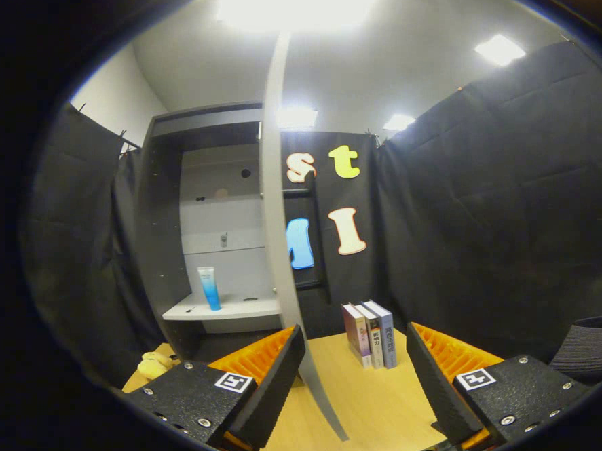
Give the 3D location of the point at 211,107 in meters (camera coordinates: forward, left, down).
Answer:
(0.532, 0.292, -0.390)

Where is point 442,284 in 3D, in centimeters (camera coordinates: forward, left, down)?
(87.5, -66.3, 33.0)

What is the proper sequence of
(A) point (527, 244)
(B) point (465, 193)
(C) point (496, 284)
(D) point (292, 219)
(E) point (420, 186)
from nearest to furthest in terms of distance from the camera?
1. (A) point (527, 244)
2. (C) point (496, 284)
3. (B) point (465, 193)
4. (E) point (420, 186)
5. (D) point (292, 219)

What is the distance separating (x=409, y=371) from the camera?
1.574 feet

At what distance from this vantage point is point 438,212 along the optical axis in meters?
0.93

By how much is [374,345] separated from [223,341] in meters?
0.52

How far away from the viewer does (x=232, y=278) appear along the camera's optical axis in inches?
30.71

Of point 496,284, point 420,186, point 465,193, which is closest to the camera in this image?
point 496,284

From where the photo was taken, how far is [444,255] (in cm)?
88.1

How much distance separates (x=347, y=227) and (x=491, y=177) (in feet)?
3.00

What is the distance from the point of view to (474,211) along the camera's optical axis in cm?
69.6

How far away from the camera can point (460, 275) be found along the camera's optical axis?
2.509ft

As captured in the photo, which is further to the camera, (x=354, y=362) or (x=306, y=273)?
(x=306, y=273)

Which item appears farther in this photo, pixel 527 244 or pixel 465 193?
pixel 465 193

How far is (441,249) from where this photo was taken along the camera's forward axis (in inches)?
35.41

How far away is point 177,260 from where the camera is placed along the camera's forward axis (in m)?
0.69

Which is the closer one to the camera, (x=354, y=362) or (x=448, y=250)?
(x=354, y=362)

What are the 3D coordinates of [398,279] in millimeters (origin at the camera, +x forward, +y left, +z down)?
(1175, -561, 369)

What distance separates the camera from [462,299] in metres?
0.73

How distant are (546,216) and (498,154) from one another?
332 millimetres

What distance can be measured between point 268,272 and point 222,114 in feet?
2.06

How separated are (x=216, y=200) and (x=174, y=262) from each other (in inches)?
12.03

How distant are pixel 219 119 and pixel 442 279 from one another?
3.857 feet
